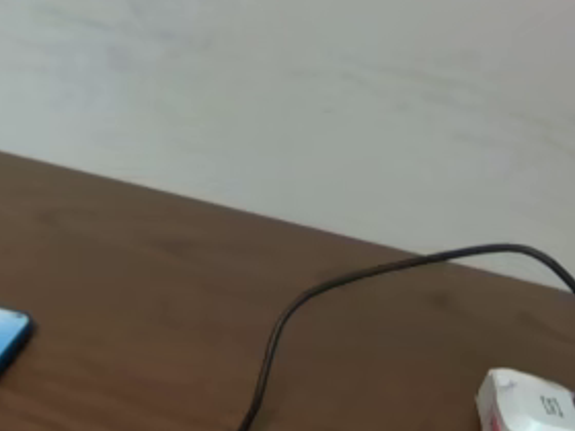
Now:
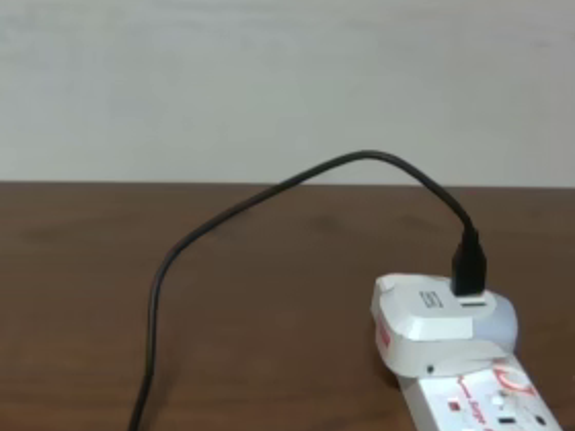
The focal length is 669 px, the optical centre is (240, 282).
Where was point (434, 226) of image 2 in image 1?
[553, 330]
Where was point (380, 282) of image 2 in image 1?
[494, 374]
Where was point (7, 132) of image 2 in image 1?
[156, 141]
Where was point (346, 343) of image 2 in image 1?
[446, 426]
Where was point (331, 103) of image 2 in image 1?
[473, 183]
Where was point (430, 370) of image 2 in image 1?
out of view
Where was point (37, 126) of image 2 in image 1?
[186, 141]
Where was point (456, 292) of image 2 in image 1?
out of view
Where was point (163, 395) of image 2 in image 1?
[260, 430]
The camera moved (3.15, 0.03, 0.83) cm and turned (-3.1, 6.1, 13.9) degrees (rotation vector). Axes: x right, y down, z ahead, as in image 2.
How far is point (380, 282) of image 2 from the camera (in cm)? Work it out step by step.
In image 1: (494, 374)
Lens distortion: small
Without the rotation = (494, 374) rotated by (3.1, -6.1, -13.9) degrees = (425, 282)
Disparity in x = 425 - 380 = 45 px
Pixels from centre = 425 - 240 = 185 px
Depth = (focal length × move right - pixels from centre × move ahead) / disparity = (669 × 3.15 - 185 × 0.83) / 45 = (2107.35 - 153.55) / 45 = 1953.8 / 45 = 43.4 cm
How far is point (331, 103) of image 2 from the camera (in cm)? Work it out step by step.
In image 1: (473, 183)
Lens distortion: small
Without the rotation = (473, 183) rotated by (3.1, -6.1, -13.9) degrees = (365, 105)
Disparity in x = 365 - 331 = 34 px
Pixels from centre = 365 - 240 = 125 px
Depth = (focal length × move right - pixels from centre × move ahead) / disparity = (669 × 3.15 - 125 × 0.83) / 34 = (2107.35 - 103.75) / 34 = 2003.6 / 34 = 58.9 cm
